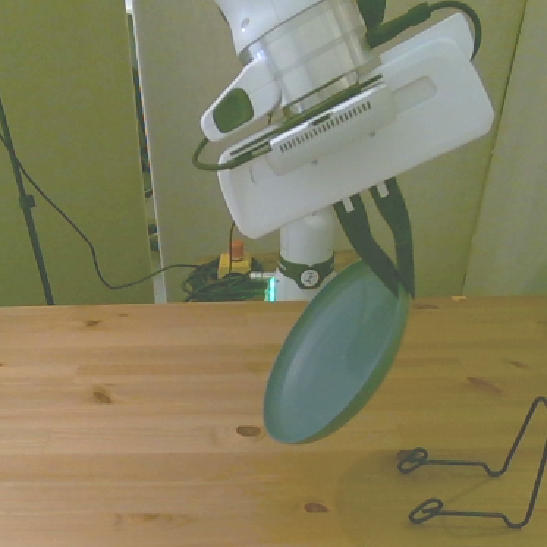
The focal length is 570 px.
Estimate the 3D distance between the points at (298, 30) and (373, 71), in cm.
6.1
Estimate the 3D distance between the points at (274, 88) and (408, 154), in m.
0.106
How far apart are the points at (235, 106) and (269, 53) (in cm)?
4.2
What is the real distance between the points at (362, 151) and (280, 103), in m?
0.070
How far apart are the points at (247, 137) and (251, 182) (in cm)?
3.6
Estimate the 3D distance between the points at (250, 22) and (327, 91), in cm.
6.8
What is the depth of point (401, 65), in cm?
37.9
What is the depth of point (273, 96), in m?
0.387
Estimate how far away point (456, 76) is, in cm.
37.5
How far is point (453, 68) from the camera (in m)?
0.373
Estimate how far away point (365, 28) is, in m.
0.382
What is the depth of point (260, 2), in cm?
36.4
